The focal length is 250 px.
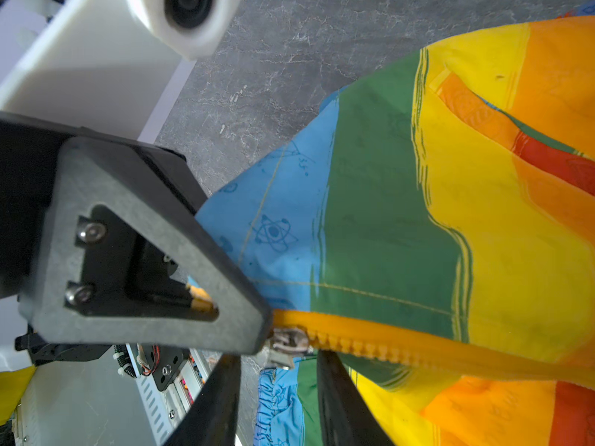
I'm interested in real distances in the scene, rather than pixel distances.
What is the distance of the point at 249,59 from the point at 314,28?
0.108 metres

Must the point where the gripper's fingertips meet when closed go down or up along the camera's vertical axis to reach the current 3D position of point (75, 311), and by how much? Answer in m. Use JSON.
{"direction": "up", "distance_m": 0.021}

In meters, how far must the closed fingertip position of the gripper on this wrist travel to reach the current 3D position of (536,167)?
0.172

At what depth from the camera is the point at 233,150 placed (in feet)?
1.159

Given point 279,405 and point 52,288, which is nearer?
point 52,288

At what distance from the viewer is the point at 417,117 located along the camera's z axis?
143mm

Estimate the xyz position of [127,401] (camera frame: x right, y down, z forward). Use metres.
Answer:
(-0.264, 0.258, 0.373)

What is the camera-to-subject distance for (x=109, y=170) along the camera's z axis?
0.232ft

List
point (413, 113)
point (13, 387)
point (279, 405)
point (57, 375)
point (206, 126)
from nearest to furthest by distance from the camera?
1. point (413, 113)
2. point (279, 405)
3. point (206, 126)
4. point (57, 375)
5. point (13, 387)

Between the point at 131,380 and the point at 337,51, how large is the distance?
525 mm

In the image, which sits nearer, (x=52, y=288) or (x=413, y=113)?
(x=52, y=288)

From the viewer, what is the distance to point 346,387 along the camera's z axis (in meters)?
0.070

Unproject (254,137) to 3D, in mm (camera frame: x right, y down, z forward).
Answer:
(-60, -111, 337)

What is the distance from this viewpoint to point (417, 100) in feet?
0.493

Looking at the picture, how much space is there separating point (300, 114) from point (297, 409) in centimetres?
29.2

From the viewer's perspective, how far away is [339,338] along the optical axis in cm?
7.9

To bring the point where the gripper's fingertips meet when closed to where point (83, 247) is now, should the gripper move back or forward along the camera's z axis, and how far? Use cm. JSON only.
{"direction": "back", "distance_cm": 2.1}

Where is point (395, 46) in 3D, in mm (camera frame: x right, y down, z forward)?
(100, -171, 261)

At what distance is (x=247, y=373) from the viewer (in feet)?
0.925

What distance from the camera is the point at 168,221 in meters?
0.074

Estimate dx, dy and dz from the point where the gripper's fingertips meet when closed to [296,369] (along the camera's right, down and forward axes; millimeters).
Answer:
(7, 78, 138)

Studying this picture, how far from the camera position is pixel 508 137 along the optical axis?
0.161m

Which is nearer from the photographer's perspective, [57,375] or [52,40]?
[52,40]

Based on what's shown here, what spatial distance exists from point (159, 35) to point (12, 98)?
0.166ft

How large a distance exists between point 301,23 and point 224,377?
39.2 cm

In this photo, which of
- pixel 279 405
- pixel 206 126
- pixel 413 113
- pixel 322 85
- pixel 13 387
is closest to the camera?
pixel 413 113
